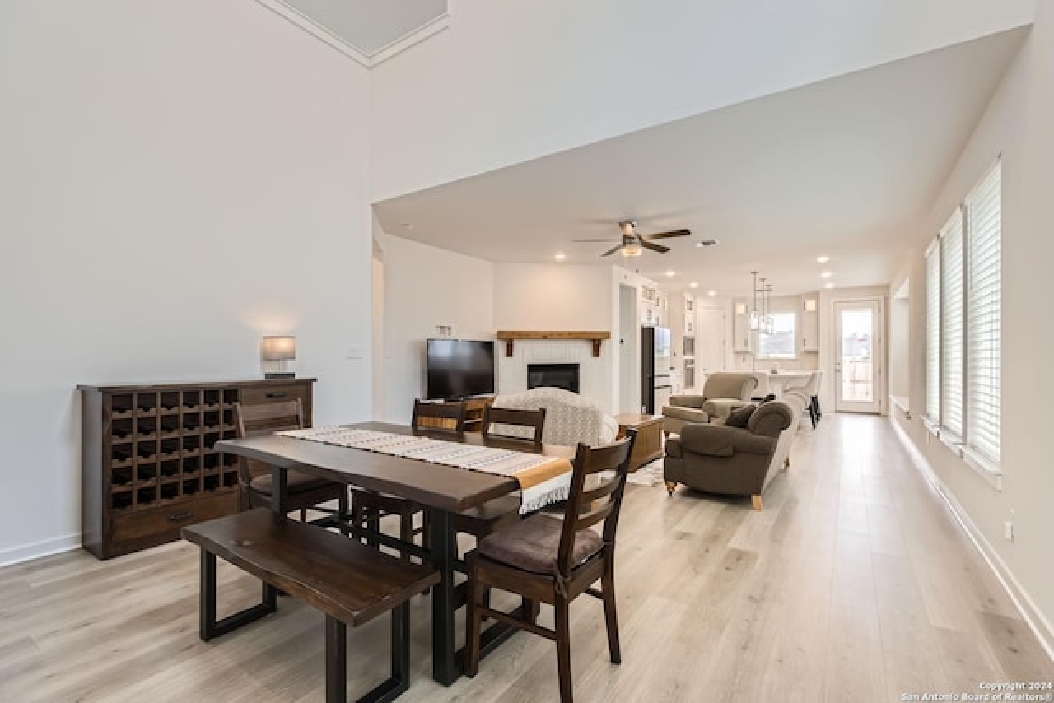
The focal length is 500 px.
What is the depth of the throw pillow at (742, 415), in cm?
432.8
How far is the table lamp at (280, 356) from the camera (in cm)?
401.6
